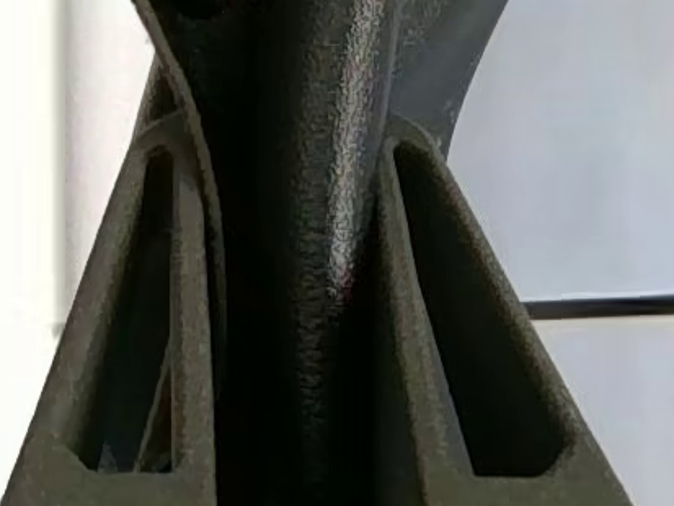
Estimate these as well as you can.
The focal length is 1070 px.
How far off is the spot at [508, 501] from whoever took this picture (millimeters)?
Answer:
87 millimeters
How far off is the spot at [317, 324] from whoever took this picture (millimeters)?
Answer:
105 millimeters
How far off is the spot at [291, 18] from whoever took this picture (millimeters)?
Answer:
102 millimeters
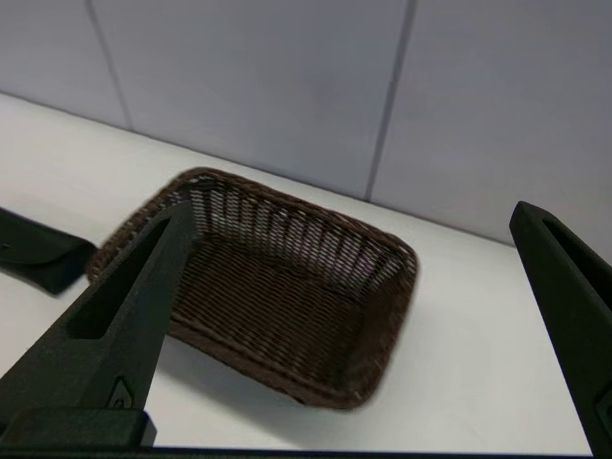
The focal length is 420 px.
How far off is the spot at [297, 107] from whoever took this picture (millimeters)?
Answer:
614 millimeters
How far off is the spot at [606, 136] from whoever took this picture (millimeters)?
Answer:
512 millimeters
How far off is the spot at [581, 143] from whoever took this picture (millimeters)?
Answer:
526 millimeters
